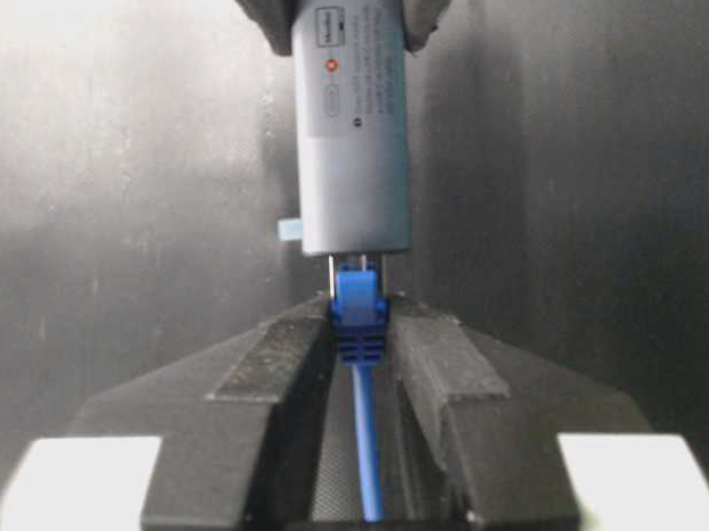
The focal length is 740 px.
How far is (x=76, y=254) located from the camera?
23.4cm

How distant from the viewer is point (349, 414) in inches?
8.60

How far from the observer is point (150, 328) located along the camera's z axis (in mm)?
228

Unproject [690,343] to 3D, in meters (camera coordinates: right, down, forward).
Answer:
(0.097, 0.023, 0.213)

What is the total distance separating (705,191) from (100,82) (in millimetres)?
190

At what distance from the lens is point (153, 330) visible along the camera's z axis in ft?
0.747

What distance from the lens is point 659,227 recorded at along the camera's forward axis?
21.8 centimetres

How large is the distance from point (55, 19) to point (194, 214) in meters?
0.081

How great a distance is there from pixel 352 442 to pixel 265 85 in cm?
11.3

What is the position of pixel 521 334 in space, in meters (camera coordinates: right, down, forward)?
(0.049, 0.020, 0.217)

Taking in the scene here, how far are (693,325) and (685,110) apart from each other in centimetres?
6.4

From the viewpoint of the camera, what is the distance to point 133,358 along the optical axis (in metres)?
0.227

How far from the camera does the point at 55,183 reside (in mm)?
238

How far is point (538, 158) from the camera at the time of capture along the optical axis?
8.80 inches

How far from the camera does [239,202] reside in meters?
0.231

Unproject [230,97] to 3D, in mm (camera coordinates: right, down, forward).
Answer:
(-39, -53, 234)

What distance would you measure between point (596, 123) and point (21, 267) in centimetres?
18.4

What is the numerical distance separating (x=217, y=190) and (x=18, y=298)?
7.2cm
